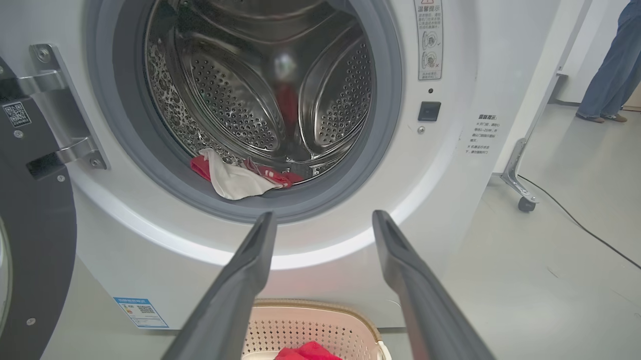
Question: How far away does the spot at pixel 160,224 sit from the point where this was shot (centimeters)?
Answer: 37.1

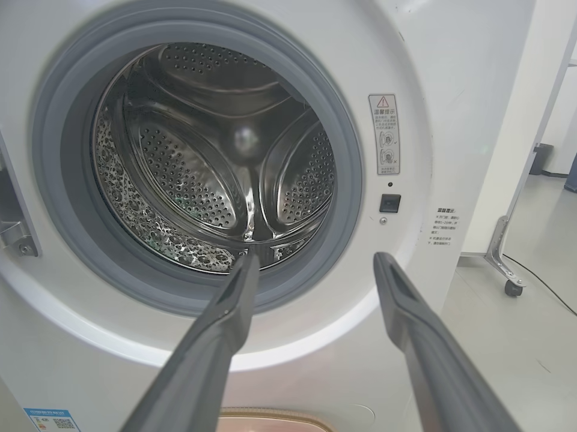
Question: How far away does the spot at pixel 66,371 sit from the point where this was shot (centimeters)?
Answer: 39.8

